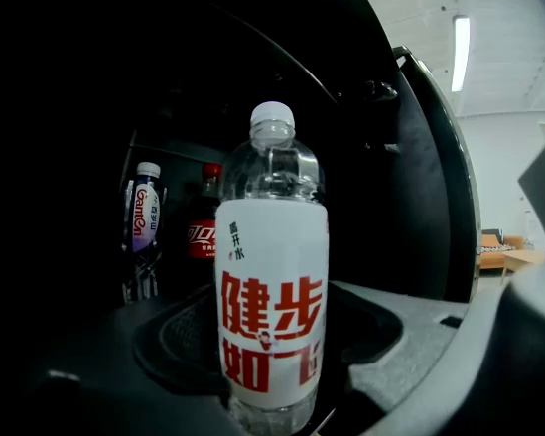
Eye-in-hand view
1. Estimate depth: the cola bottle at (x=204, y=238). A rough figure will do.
18 centimeters
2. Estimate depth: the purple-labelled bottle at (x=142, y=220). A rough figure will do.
15 centimeters
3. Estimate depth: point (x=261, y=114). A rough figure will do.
9 centimeters
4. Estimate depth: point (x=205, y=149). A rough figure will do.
26 centimeters
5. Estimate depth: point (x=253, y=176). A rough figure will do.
7 centimeters
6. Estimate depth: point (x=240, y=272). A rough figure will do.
7 centimeters
